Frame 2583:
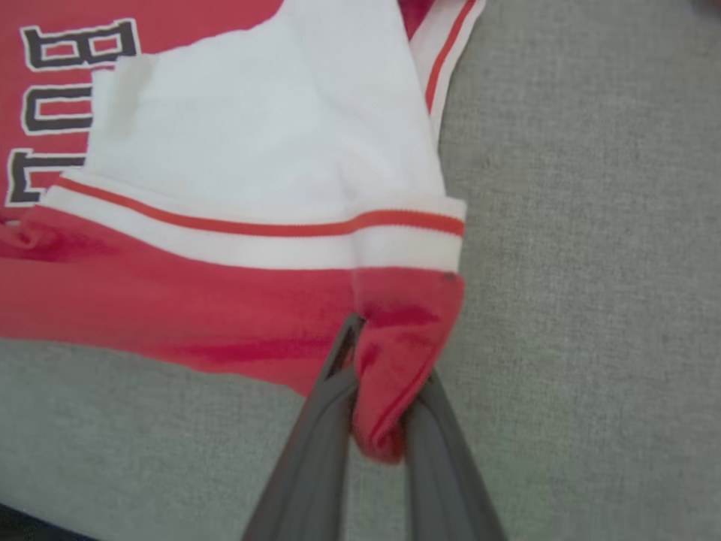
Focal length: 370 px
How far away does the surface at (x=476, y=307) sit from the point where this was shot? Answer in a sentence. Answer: It's about 12.7 cm away.
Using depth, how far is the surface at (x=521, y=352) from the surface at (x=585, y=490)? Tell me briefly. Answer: Best guess: 4.8 cm.
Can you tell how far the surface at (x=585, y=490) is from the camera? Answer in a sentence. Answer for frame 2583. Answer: It's 11.3 cm away.
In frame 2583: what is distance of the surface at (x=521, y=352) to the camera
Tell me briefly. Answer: Estimated at 12.2 cm.
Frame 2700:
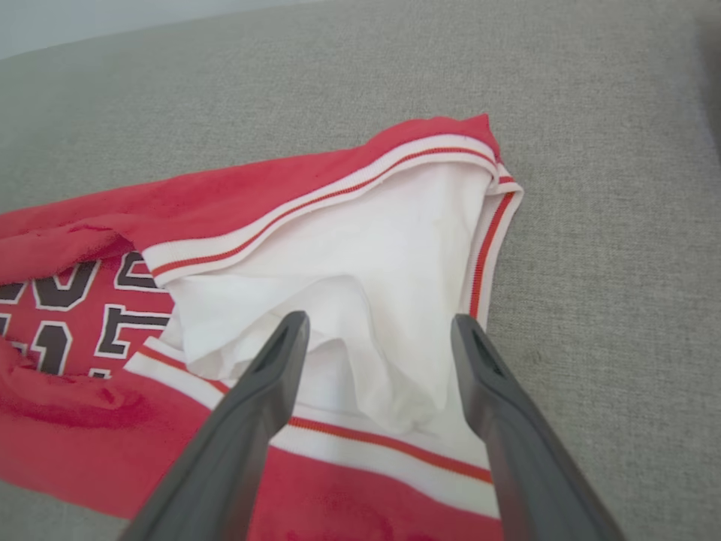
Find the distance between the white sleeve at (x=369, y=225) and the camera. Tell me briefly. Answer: About 15.8 cm from the camera.
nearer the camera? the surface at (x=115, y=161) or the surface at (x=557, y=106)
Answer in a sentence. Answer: The closer one is the surface at (x=557, y=106).
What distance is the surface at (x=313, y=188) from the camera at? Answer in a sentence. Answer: It's 17.3 cm away.
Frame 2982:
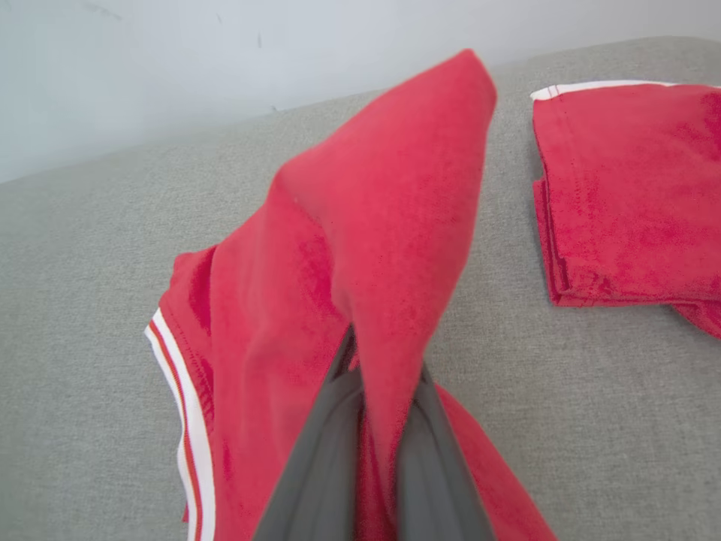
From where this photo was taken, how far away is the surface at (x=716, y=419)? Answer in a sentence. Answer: I'd estimate 15.6 cm.
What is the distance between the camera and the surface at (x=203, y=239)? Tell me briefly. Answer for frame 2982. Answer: About 29.1 cm.
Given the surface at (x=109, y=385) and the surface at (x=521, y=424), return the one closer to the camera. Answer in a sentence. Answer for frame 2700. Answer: The surface at (x=521, y=424) is closer.
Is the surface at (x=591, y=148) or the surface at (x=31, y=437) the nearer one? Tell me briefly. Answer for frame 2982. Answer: Looks like the surface at (x=591, y=148).
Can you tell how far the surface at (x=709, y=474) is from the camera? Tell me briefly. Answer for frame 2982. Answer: 14.8 cm.
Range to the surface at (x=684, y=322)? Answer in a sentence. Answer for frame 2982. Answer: I'd say 17.6 cm.
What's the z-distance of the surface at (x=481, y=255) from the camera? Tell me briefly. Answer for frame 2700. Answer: Roughly 15.5 cm from the viewpoint.
